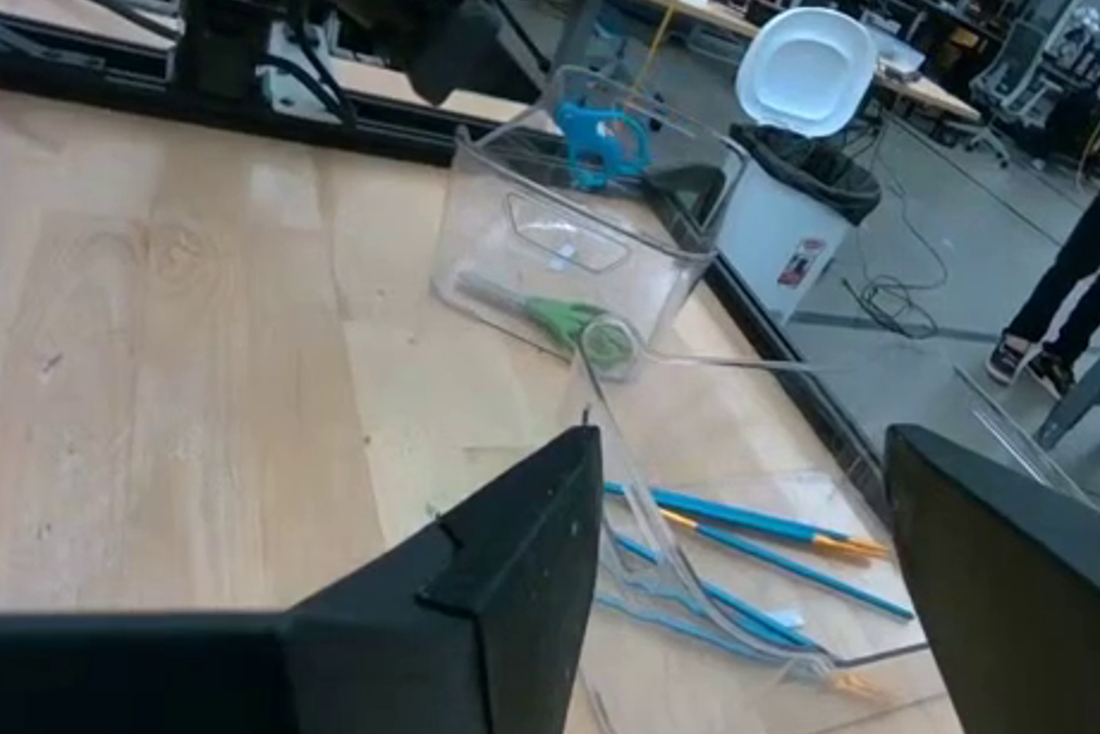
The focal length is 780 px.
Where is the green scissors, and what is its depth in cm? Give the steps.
Location: (563, 316)
Endpoints: (459, 273), (637, 356)
Size in pixels = sqrt((637 - 459)^2 + (356 - 273)^2) = 196 px
True size: about 12.6 cm
Distance = focal length * true size / size in pixels = 780 * 12.6 / 196 = 50.1 cm
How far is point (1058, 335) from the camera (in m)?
3.047
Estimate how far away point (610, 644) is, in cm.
33.8
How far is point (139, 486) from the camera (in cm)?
31.1
